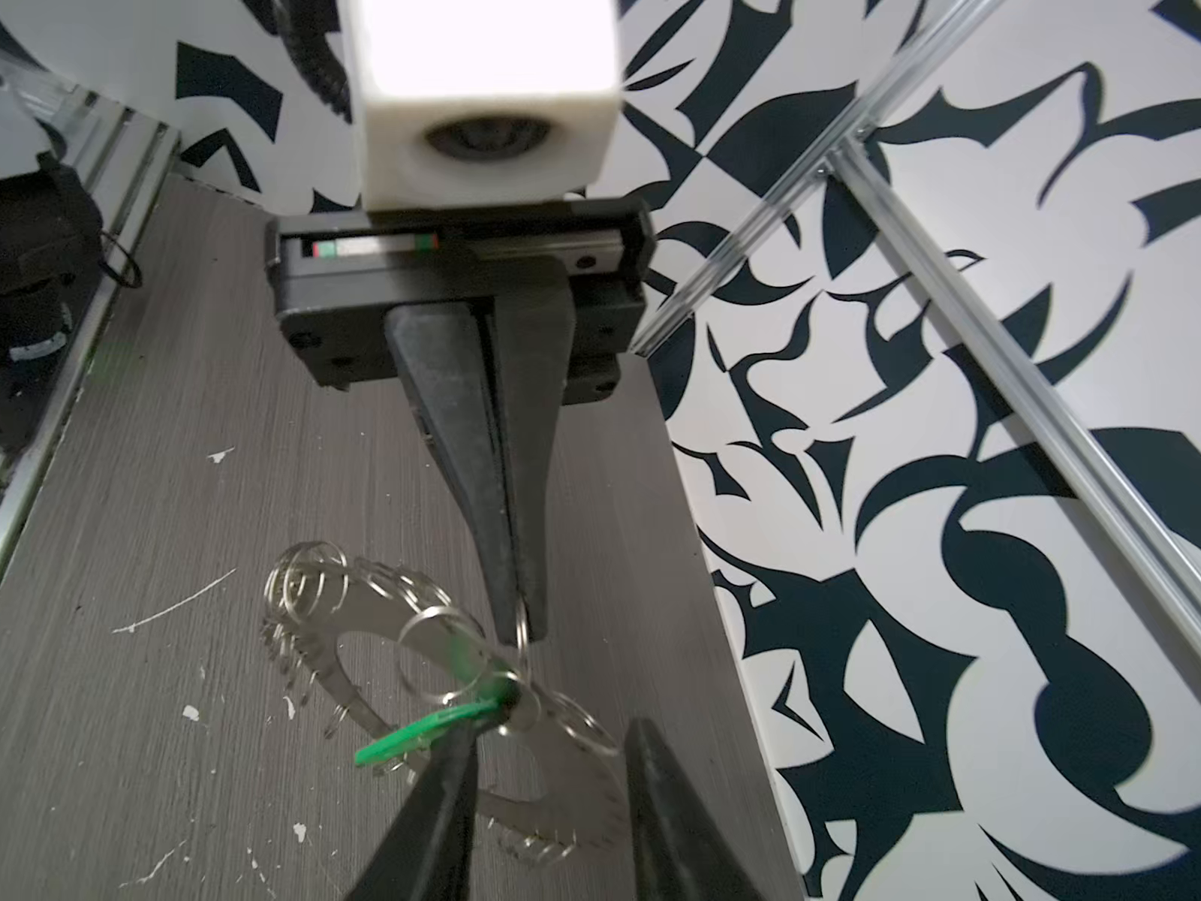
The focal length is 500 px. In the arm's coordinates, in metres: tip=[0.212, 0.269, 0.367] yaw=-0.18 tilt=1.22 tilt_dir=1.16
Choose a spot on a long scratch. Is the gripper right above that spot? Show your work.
Long scratch: at (131, 627)
Where the gripper would land: (254, 855)
Gap right in the image ≈ -0.118 m
Gap up in the image ≈ 0.117 m
Image right, in the arm's axes = (cos(yaw), sin(yaw)) = (cos(-0.18), sin(-0.18)) = (0.984, -0.179)
Image up, in the arm's axes = (-sin(yaw), cos(yaw)) = (0.179, 0.984)
Move = gap right · image right + gap up · image up = -0.118 · (0.984, -0.179) + 0.117 · (0.179, 0.984) = (-0.095, 0.136) m
Goal = tip + move = (0.212, 0.269) + (-0.095, 0.136) = (0.117, 0.405) m
Length of the move = √((-0.095)² + 0.136²) = 0.166 m
Lined up (within 0.02 m)? 0.166 ≥ 0.02, so no
